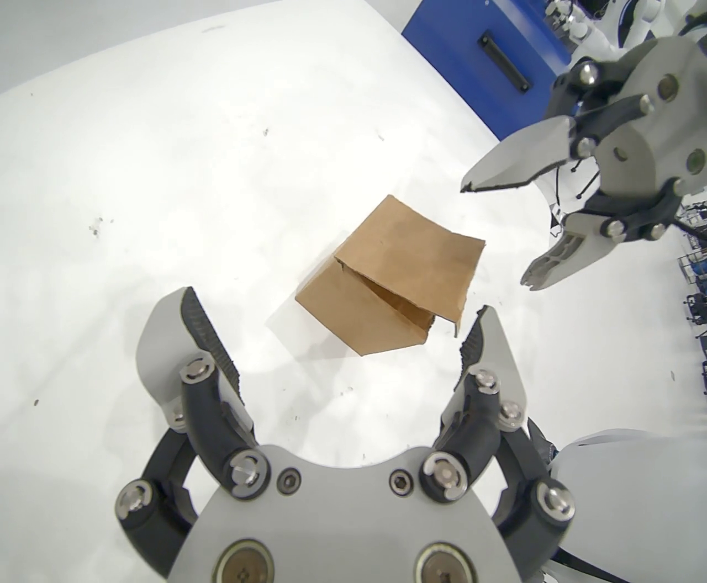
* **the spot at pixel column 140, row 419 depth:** 156 millimetres
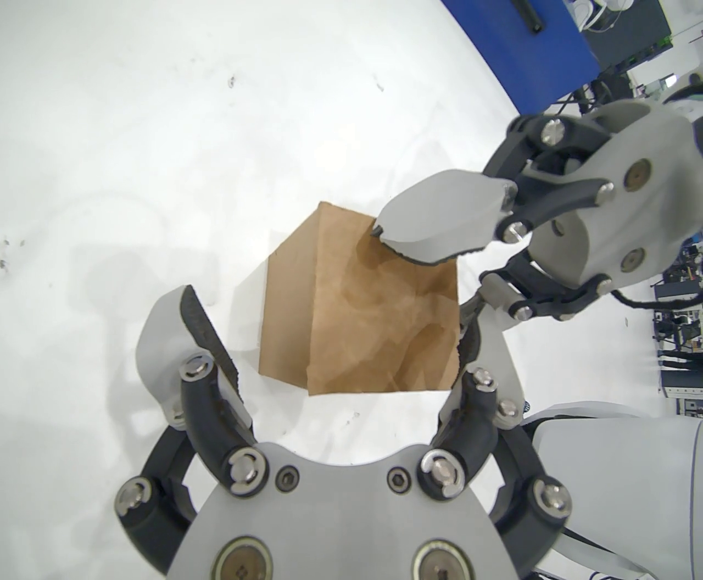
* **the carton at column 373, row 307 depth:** 114 millimetres
